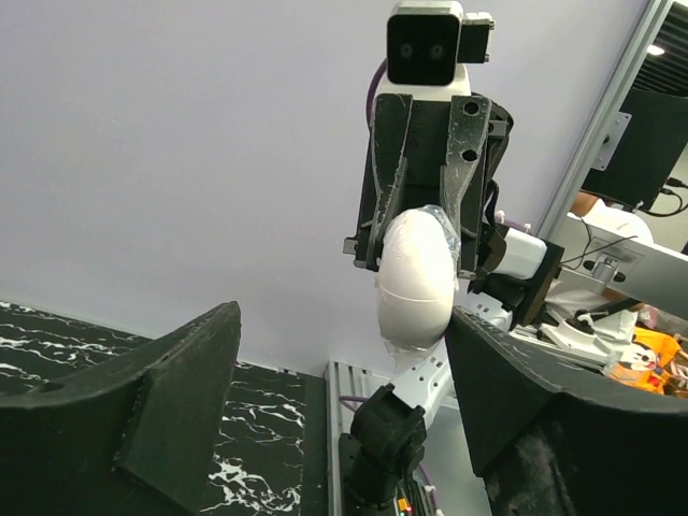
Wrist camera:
Measured end to end, the case is approximately 5.4 centimetres.
The z-distance from the camera to the case is 12.5 centimetres.
In reality, the case is 2.5 centimetres wide.
